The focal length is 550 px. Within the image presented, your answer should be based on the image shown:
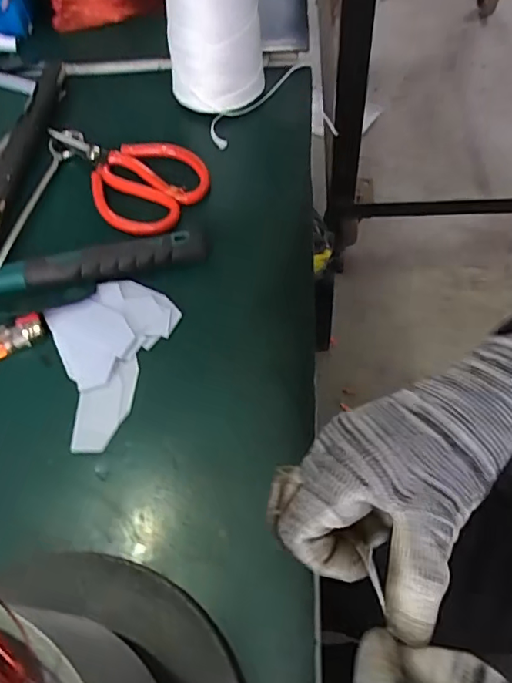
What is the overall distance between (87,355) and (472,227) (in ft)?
3.882

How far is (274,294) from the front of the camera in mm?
418

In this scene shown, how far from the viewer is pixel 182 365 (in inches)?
15.52

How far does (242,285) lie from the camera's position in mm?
421

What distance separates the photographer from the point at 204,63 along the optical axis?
46.9 cm

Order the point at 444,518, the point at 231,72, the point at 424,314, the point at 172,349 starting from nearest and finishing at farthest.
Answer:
the point at 444,518, the point at 172,349, the point at 231,72, the point at 424,314

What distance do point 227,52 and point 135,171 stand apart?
13.0cm

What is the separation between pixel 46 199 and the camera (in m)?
0.492

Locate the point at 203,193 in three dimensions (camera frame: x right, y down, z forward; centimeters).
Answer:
(-4.4, -12.5, 45.8)

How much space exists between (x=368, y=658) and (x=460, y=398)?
11.7 centimetres

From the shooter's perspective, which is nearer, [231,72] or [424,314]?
[231,72]

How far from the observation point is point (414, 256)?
1315 mm

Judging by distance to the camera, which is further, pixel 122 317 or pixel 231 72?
pixel 231 72

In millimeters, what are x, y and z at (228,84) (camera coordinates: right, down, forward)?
(-25, -235, 492)

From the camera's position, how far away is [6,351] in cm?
39.7

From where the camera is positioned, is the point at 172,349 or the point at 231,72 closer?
the point at 172,349

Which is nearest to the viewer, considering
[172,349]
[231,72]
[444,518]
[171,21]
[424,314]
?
[444,518]

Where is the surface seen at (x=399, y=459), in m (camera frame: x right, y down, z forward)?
(0.064, 0.052, 0.247)

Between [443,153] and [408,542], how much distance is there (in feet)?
4.558

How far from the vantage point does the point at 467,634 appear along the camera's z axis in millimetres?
425

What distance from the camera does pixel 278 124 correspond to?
1.712 feet

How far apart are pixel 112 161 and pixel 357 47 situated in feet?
2.001

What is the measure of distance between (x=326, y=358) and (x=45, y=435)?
886mm
